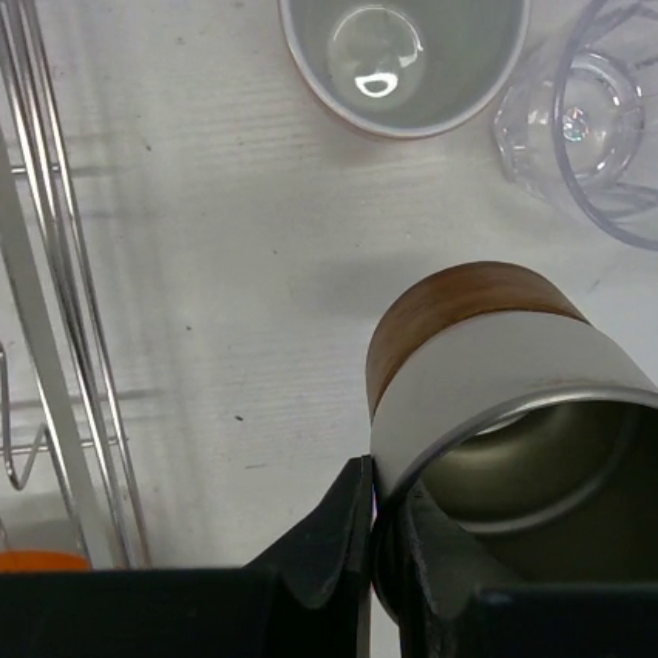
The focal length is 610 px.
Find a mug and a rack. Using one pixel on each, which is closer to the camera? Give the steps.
Mug: pixel (402, 68), depth ≈ 24.2 cm
Rack: pixel (93, 510), depth ≈ 17.5 cm
Comparison: 17.5 < 24.2
Closer: rack
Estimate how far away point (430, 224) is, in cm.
26.5
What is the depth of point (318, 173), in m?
0.253
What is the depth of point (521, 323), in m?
0.137
